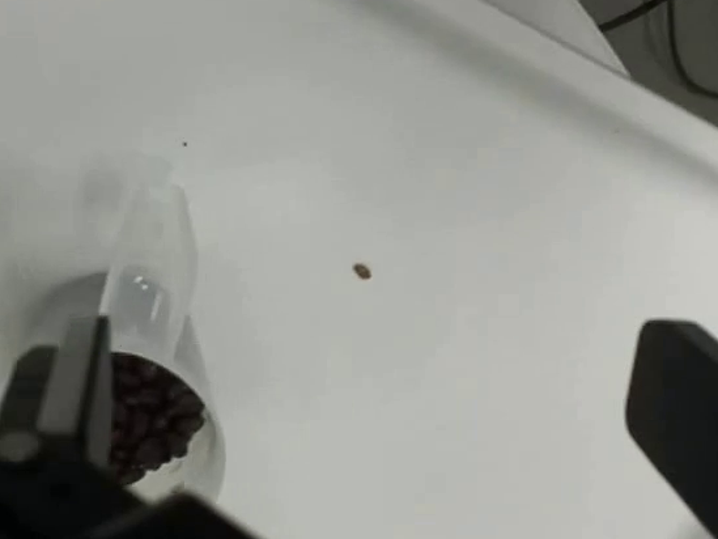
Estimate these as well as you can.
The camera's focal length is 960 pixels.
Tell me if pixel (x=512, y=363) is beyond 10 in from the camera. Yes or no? yes
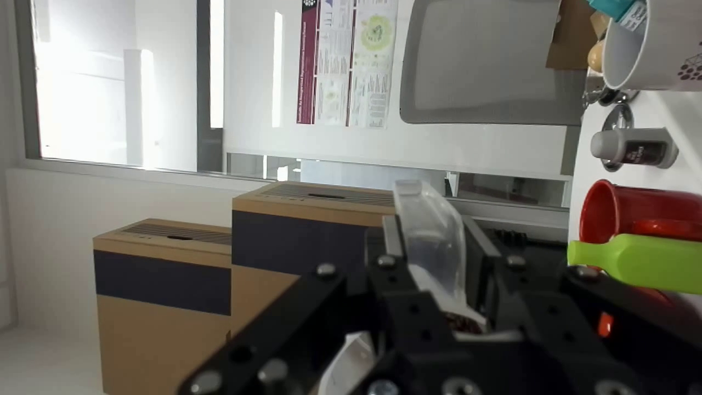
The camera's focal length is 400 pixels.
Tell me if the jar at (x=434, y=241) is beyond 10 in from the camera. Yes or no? no
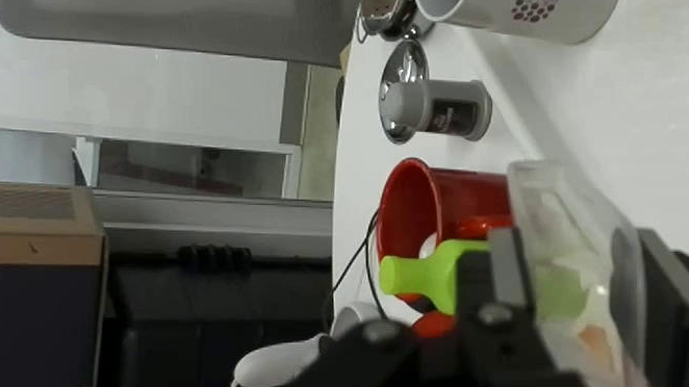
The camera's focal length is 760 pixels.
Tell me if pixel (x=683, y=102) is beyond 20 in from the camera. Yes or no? no
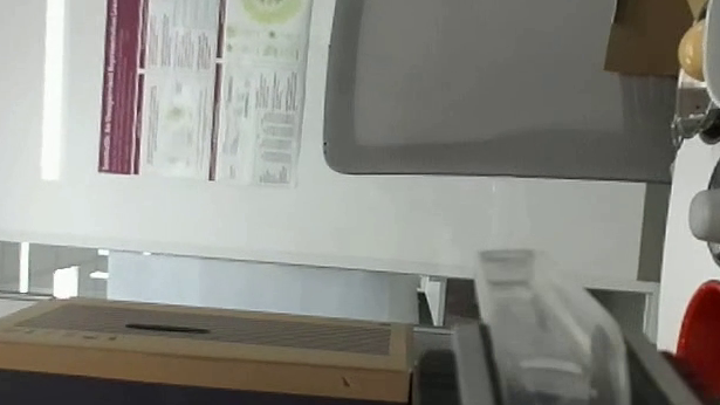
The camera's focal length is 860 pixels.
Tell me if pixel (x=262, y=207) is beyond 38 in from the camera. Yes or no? yes
